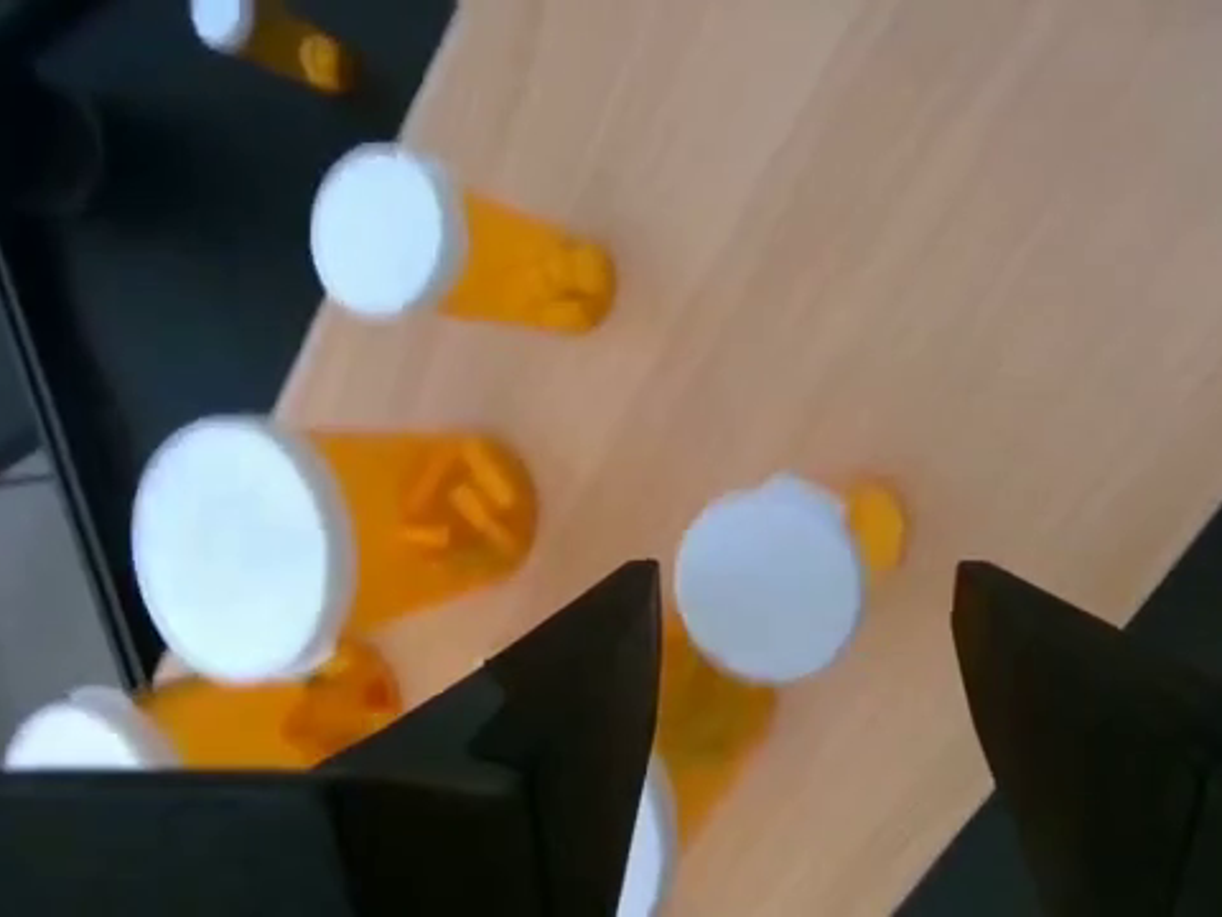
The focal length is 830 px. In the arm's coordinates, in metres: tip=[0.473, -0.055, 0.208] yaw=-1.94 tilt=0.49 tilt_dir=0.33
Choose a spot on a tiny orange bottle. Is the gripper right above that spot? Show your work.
Tiny orange bottle: at (767, 584)
Spot straight below the gripper: (810, 611)
Error right in the picture ≈ -0.005 m
Error up in the picture ≈ 0.004 m
Picture right, in the arm's axes = (cos(yaw), sin(yaw)) = (cos(-1.94), sin(-1.94)) = (-0.361, -0.933)
Picture up, in the arm's axes = (-sin(yaw), cos(yaw)) = (0.933, -0.361)
Move = error right × picture right + error up × picture up = -0.005 × (-0.361, -0.933) + 0.004 × (0.933, -0.361) = (0.006, 0.003) m
New position = tip + move = (0.473, -0.055) + (0.006, 0.003) = (0.479, -0.052) m
Distance to move = √(0.006² + 0.003²) = 0.007 m
Lined up (within 0.02 m)? 0.007 < 0.02, so yes
